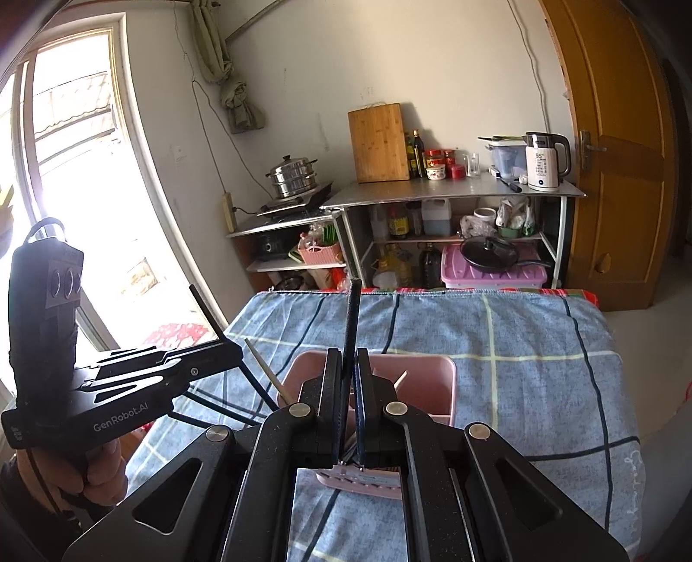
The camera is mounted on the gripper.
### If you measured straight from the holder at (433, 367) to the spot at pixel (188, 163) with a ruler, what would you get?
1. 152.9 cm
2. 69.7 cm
1. 152.9 cm

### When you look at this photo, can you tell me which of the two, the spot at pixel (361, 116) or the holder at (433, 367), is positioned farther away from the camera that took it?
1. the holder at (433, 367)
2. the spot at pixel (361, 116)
2. the spot at pixel (361, 116)

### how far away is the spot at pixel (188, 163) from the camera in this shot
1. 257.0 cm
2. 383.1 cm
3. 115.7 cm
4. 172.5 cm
3. 115.7 cm

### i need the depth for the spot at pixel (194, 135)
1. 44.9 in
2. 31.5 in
1. 44.9 in

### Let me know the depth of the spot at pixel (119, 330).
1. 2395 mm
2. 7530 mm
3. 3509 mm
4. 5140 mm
1. 2395 mm

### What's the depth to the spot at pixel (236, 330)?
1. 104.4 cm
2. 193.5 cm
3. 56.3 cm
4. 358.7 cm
3. 56.3 cm

